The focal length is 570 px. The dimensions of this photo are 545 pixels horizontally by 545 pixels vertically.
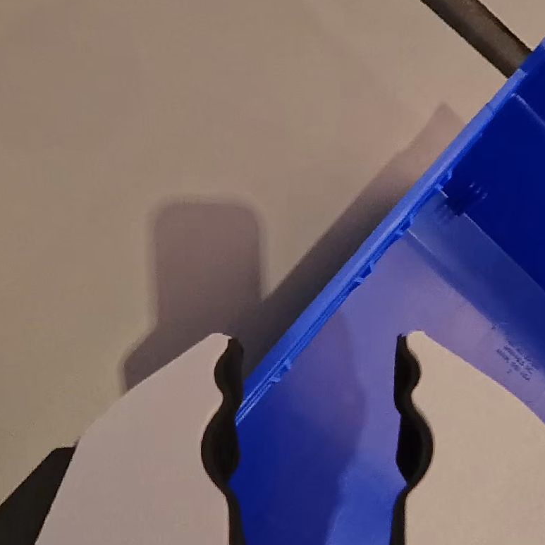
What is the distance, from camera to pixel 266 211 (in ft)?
0.933

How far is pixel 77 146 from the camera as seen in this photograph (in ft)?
0.915

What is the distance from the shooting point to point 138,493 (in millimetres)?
82

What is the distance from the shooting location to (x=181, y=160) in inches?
11.16

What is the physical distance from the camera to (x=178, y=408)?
0.336 ft

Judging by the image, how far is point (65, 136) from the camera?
279mm

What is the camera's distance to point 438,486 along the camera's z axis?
8.0cm
